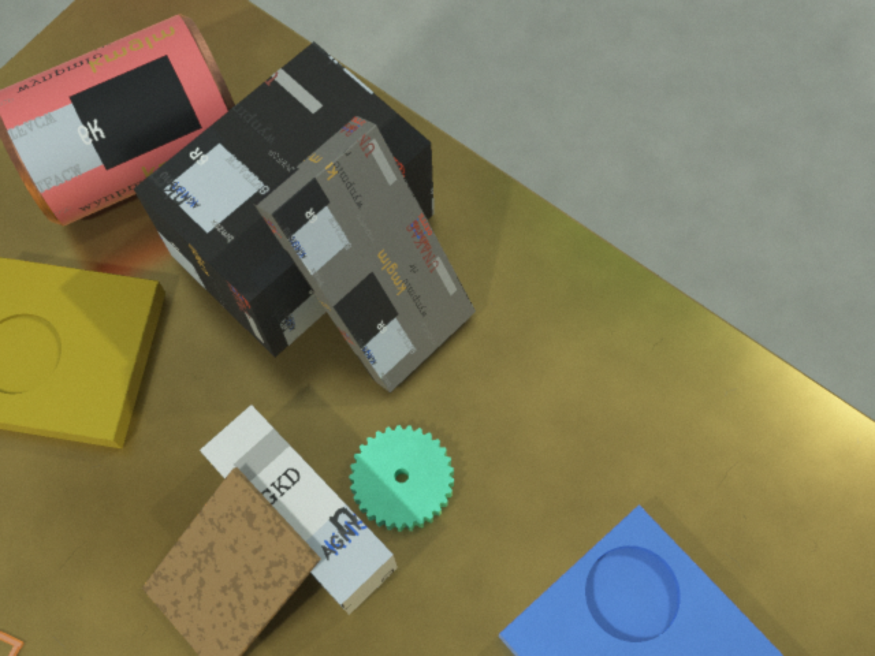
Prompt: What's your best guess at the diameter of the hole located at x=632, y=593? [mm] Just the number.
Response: 43

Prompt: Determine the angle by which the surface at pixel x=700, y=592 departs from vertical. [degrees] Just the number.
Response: 90

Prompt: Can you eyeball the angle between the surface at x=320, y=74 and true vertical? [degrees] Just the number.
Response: 90

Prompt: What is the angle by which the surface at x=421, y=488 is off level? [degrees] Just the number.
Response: 0

